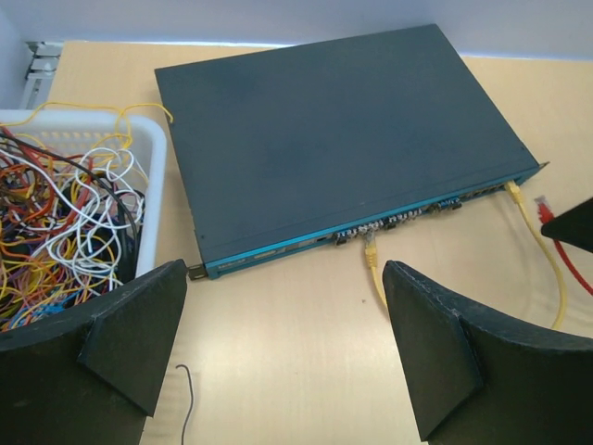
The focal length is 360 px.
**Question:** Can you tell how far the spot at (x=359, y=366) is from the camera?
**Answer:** Roughly 38.2 cm

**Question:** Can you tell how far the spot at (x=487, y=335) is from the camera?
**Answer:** Roughly 7.2 cm

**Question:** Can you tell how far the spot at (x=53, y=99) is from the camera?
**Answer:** Roughly 48.7 cm

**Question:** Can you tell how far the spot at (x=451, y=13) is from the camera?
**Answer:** Roughly 54.4 cm

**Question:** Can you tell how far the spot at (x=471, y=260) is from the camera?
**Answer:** Roughly 44.7 cm

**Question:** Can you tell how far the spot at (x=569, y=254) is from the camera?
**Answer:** Roughly 46.3 cm

